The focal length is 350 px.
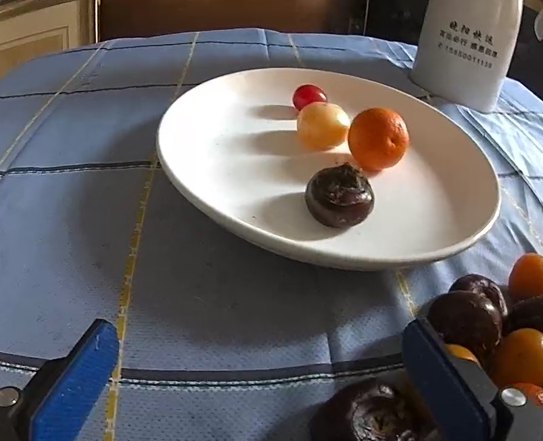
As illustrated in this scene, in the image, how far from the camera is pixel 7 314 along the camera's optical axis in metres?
0.155

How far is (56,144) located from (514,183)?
0.445 metres

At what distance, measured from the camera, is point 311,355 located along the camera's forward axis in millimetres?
162

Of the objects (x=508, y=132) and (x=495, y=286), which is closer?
(x=495, y=286)

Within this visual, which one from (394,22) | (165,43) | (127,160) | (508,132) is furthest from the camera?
(394,22)

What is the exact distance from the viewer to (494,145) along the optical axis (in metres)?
0.341

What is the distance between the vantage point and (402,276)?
20.2 centimetres

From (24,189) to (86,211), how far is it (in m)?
0.072

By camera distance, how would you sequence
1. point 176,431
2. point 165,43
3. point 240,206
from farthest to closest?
point 165,43
point 240,206
point 176,431

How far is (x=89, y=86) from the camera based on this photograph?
1.221 feet

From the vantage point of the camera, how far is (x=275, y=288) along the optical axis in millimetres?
191

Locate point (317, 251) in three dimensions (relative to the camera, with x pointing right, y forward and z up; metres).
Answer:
(0.021, 0.161, -0.014)

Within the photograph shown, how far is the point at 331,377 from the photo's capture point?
0.154 meters

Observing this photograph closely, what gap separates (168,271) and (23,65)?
523 millimetres

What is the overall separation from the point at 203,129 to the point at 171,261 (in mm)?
123

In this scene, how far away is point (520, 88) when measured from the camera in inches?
20.07

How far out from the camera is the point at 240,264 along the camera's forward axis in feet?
0.657

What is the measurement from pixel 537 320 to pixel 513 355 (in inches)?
1.16

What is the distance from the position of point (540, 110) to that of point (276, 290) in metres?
0.568

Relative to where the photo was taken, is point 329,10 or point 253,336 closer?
point 253,336

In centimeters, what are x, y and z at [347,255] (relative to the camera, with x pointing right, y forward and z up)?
(3.5, 16.1, -1.6)

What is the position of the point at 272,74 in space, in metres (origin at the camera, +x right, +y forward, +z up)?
(0.002, 0.334, 0.146)

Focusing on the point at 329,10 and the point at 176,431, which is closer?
the point at 176,431
